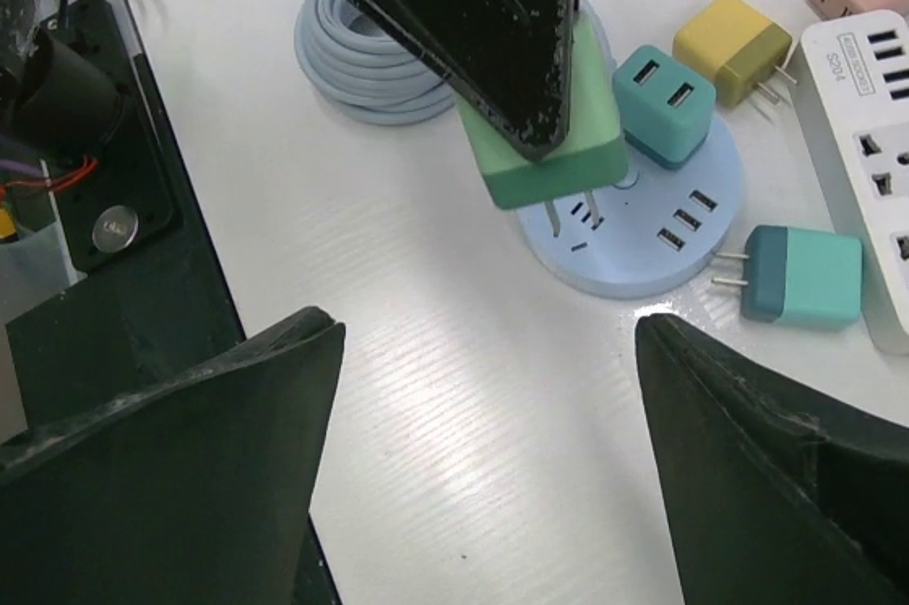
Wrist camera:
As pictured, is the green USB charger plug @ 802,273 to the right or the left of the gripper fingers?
right

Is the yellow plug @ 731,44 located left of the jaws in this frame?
no

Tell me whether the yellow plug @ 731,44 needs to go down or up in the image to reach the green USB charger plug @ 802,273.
down

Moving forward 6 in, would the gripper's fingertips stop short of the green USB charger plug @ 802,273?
no

